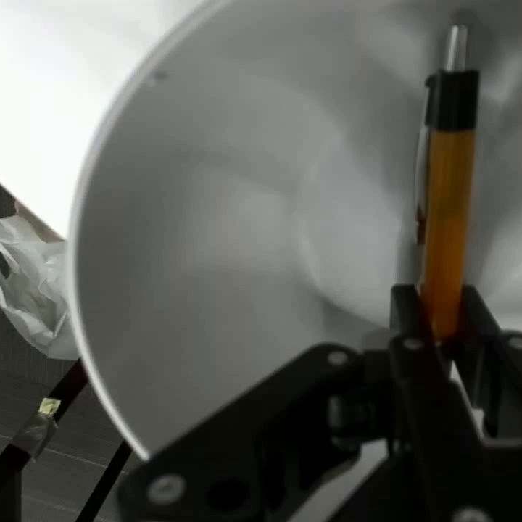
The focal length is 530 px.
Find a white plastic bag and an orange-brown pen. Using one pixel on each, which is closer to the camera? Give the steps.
White plastic bag: at (30, 288), depth: about 82.3 cm
Orange-brown pen: at (456, 82), depth: about 13.1 cm
Comparison: 13.1 < 82.3
Closer to the camera: orange-brown pen
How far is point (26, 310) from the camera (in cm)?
83.0
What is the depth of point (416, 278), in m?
0.179
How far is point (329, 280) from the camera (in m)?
0.179
